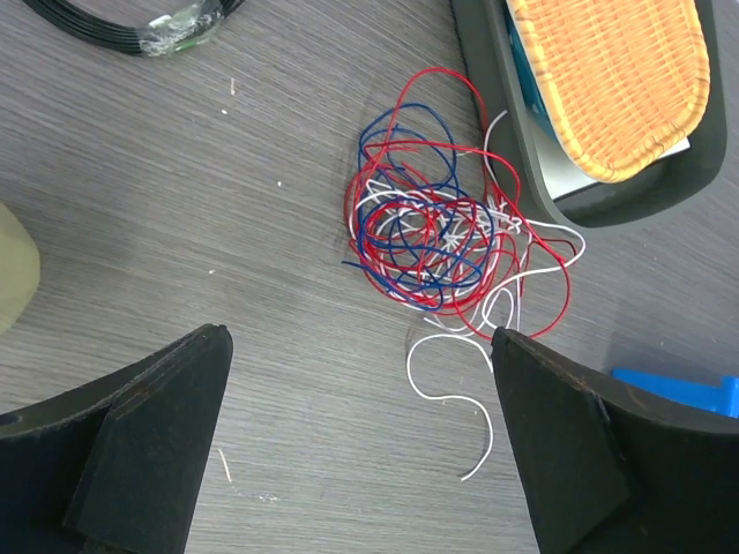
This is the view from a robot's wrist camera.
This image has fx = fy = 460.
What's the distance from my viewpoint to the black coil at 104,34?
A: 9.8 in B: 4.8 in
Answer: A
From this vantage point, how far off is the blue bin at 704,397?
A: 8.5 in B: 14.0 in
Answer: B
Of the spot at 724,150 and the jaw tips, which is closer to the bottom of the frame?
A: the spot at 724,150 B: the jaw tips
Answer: B
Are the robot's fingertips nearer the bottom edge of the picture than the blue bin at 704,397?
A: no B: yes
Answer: A
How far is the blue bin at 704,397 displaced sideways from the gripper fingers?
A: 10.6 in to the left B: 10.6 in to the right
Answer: B
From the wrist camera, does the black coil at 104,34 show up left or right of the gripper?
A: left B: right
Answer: A
